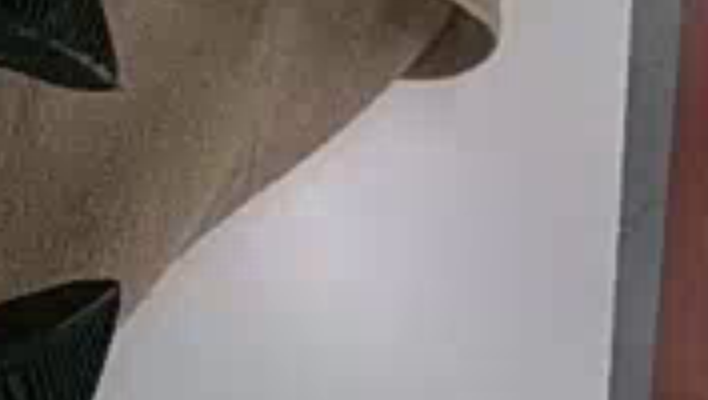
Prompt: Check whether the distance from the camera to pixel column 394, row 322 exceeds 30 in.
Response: no

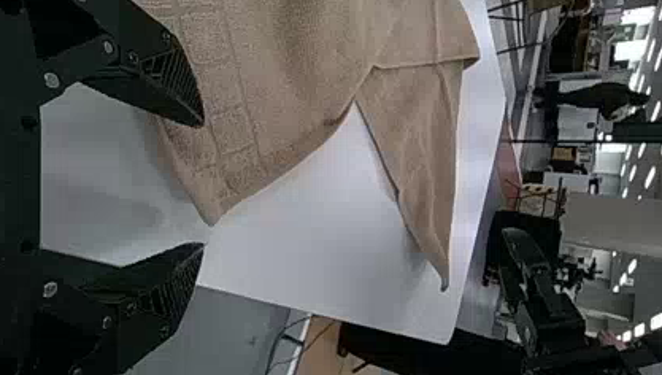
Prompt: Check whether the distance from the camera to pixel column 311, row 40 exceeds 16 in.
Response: no

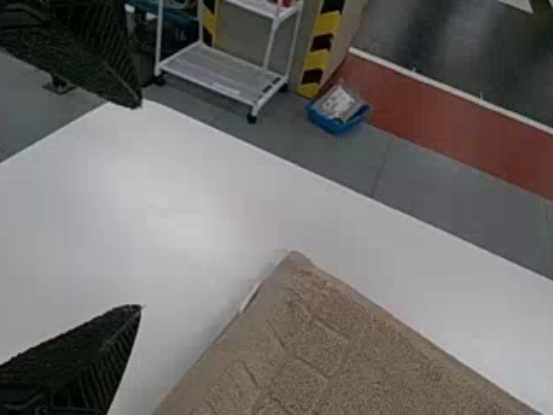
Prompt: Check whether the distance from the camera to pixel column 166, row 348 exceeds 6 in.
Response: yes

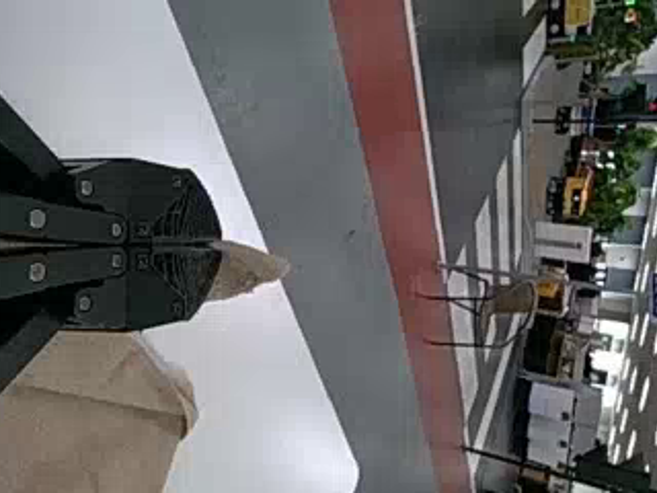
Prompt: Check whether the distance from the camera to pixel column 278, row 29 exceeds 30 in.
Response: yes

